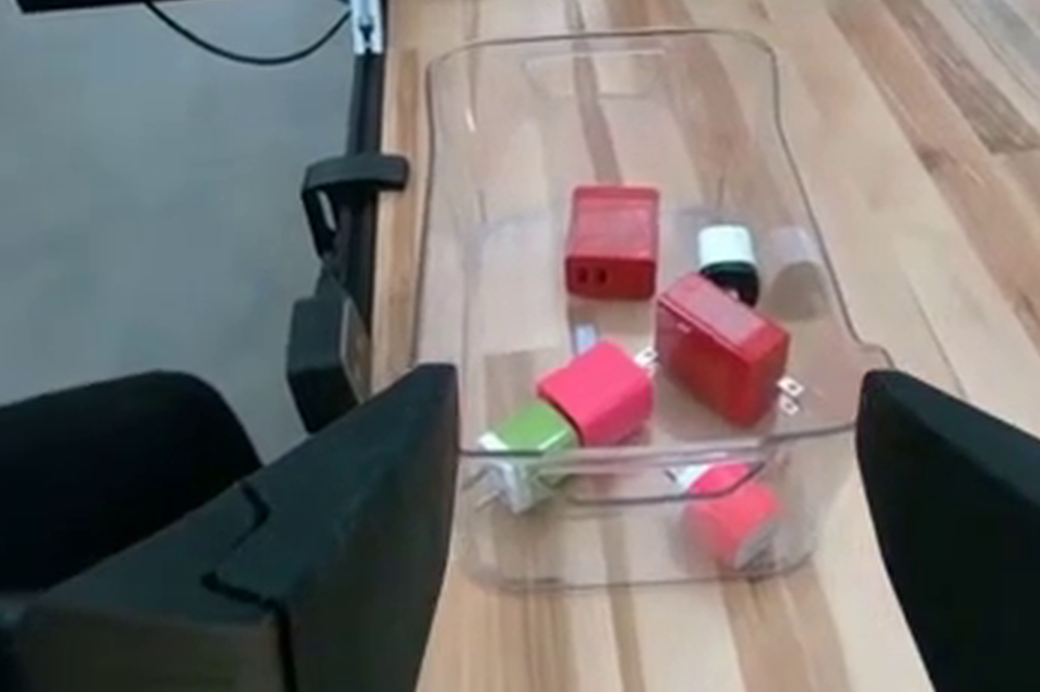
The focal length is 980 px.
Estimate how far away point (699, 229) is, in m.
0.537
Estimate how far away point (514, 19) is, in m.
0.719
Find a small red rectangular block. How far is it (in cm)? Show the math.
Location: (600, 390)
Endpoints: (572, 361), (634, 431)
Apparent size = sqrt((634 - 572)**2 + (431 - 361)**2) = 94 px
Actual size ~ 4.0 cm
Depth = focal length * actual size / apparent size = 980 * 4.0 / 94 = 41.7 cm
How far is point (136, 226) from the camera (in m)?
1.904
